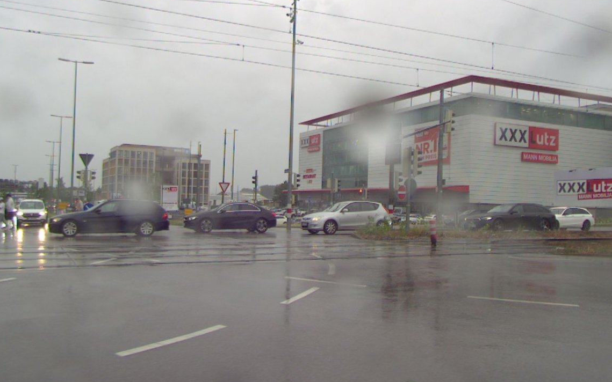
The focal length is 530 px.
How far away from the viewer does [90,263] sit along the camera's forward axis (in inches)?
1034

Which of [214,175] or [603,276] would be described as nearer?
[603,276]

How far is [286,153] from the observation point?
3030cm

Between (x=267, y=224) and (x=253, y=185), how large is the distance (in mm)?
7624

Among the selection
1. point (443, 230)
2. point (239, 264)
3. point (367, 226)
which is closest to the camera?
point (239, 264)

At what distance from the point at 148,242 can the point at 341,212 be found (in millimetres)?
8550

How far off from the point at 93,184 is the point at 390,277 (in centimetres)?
1567

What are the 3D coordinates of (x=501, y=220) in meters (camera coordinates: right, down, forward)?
(9.55, 1.39, 27.00)

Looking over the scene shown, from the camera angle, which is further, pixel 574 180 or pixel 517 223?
pixel 574 180

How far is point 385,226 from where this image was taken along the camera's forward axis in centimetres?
2246

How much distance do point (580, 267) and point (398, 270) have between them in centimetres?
720

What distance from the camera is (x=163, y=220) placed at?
20.1 m

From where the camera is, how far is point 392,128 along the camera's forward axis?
32643 mm

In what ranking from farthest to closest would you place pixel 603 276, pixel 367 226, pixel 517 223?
pixel 517 223 > pixel 367 226 > pixel 603 276

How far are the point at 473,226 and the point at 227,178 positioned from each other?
17.8m

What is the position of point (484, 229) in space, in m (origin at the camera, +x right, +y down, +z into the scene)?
(7.81, 1.65, 24.13)

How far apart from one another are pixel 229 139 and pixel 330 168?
24.8 feet

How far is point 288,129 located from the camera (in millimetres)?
30304

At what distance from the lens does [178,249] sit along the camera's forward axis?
20383 millimetres

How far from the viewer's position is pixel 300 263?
35.2 feet

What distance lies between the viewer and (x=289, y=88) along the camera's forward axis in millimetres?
30465

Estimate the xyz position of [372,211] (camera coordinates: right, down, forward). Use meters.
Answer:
(2.96, 0.89, 24.43)

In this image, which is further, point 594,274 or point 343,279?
point 594,274
